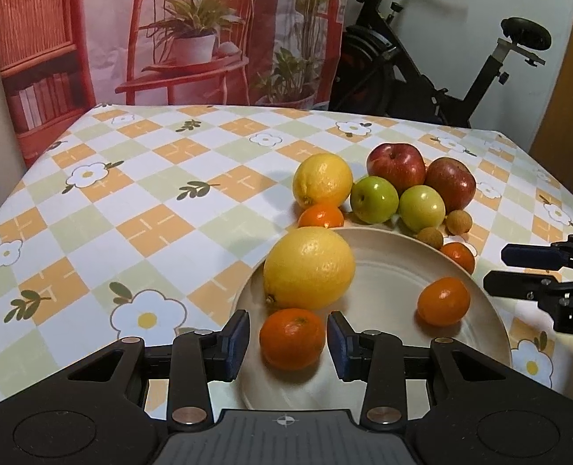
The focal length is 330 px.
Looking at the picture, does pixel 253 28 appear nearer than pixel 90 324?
No

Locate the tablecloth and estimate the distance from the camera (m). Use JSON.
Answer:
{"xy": [139, 214], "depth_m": 0.298}

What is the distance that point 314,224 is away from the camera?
0.884ft

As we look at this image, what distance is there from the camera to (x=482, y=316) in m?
0.218

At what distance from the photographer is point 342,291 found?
21.4 centimetres

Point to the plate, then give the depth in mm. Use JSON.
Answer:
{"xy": [386, 259], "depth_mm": 270}

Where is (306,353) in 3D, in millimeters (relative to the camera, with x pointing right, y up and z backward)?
(11, -65, -171)

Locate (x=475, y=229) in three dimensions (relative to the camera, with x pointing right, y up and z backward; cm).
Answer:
(21.5, 0.4, -33.2)

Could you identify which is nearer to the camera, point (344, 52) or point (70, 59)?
point (70, 59)

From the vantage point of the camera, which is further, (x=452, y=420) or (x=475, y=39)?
(x=475, y=39)

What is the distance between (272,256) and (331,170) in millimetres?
123

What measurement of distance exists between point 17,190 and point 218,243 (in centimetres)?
28.8

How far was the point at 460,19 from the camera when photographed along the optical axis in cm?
112.3

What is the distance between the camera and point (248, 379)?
17.0cm

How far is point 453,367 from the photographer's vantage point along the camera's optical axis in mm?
75

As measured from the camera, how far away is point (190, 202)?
319 mm

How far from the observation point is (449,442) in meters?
0.047

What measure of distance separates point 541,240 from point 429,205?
0.198 meters

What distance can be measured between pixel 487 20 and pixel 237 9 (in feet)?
3.590
